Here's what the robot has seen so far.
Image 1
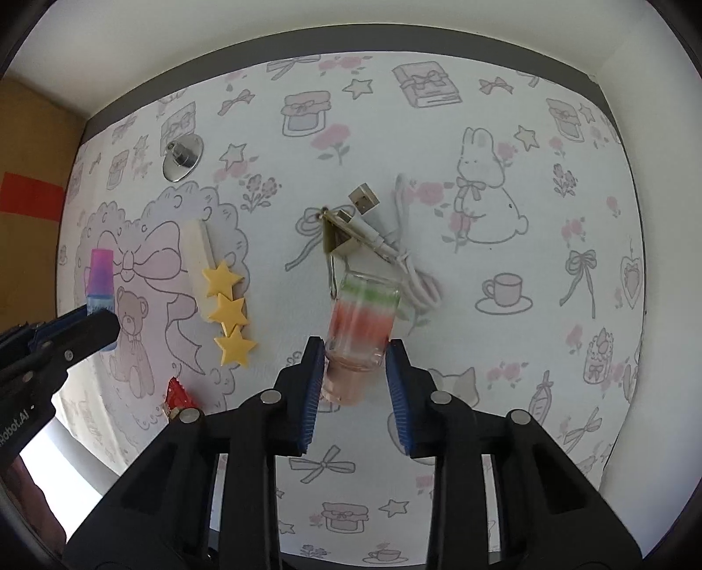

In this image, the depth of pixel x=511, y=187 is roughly 12.4cm.
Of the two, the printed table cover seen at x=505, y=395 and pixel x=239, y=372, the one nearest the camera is the printed table cover seen at x=505, y=395.
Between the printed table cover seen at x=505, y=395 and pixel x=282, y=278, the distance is 13.8cm.
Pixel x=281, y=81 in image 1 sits 14.4cm from the camera.
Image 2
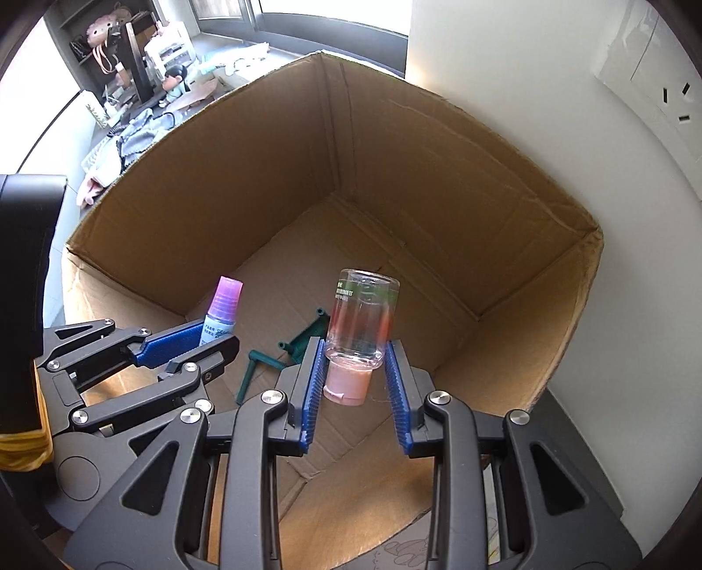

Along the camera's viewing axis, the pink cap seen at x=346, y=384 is 10.9cm out.
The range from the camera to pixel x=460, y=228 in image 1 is 12.8cm.
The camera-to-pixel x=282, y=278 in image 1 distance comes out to 13.9cm.
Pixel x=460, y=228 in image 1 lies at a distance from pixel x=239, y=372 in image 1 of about 14.4cm.
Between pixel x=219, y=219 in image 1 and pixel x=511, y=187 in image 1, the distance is 17.1cm.
